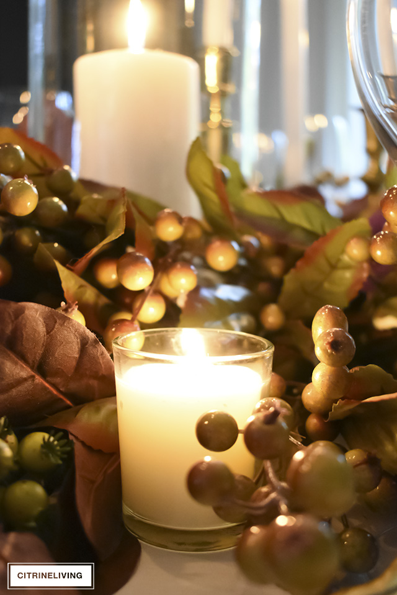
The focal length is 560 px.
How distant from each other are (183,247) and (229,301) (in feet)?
0.15

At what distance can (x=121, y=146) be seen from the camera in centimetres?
44

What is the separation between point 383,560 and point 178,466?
9 cm

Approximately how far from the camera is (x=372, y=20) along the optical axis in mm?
286

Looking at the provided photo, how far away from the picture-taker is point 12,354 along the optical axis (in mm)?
238

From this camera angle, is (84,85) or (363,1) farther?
(84,85)

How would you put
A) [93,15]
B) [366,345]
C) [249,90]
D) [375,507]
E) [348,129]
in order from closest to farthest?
[375,507] → [366,345] → [93,15] → [249,90] → [348,129]

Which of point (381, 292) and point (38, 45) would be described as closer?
point (381, 292)

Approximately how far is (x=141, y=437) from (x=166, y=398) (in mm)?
24

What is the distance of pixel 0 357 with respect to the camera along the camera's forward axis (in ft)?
0.78

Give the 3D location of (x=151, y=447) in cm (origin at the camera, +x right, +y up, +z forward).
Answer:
(-2, -7, 25)

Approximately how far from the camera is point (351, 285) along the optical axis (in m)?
0.30

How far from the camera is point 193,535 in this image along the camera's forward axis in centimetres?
24

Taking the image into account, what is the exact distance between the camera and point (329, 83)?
1.94 m

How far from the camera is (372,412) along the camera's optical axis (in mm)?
245

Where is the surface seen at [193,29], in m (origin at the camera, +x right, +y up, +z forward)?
(-0.01, 0.34, 0.72)

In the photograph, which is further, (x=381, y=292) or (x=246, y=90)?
(x=246, y=90)

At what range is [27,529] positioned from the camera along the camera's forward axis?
0.21 meters

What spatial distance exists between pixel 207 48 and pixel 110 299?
408mm

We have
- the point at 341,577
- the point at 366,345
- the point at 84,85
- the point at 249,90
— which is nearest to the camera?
the point at 341,577

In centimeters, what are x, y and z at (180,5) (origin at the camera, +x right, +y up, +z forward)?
(-2, 34, 66)

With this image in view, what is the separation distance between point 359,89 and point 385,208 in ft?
0.26

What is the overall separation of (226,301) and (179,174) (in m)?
0.17
